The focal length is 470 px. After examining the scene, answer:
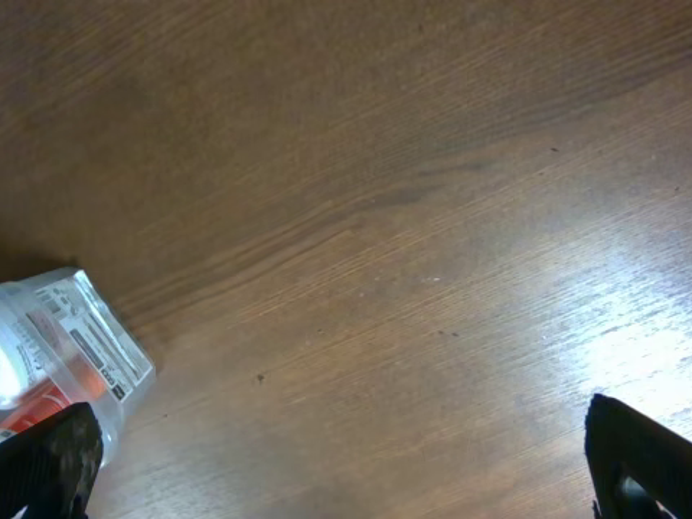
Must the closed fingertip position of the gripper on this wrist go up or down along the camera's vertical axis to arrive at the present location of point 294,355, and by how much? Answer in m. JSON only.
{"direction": "down", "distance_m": 0.040}

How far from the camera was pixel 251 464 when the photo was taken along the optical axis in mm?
383

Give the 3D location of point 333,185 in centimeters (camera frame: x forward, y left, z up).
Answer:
(33.2, 0.9, 5.3)

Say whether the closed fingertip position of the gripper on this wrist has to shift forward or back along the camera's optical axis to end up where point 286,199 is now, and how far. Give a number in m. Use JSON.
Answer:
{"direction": "forward", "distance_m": 0.239}

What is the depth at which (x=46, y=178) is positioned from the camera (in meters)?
0.333

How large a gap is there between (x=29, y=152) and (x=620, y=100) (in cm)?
41.5

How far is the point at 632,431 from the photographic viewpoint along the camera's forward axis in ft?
0.258

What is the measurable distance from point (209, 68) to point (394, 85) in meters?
0.127

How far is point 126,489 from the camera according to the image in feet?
1.281

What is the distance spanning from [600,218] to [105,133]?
35.5 cm

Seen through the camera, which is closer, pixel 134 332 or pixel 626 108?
pixel 626 108

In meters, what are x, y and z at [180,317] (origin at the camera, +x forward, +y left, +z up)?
(0.355, 0.127, -0.045)

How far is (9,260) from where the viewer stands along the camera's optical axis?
1.137ft

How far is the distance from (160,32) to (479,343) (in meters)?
0.317

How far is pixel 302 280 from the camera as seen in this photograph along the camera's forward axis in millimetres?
347

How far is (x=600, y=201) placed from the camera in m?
0.332

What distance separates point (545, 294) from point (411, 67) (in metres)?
0.188

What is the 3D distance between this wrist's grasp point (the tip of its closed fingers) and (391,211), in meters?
0.253

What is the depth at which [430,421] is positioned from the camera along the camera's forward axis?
37.1 centimetres

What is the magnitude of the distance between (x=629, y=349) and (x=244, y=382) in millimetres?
293

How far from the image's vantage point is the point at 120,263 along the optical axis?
1.135ft

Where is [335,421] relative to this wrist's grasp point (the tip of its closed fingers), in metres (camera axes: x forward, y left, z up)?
(0.278, 0.004, -0.095)

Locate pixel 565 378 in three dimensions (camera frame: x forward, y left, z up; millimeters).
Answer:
(361, -166, -90)

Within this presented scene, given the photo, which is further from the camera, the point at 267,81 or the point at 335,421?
the point at 335,421

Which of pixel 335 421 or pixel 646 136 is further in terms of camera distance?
pixel 335 421
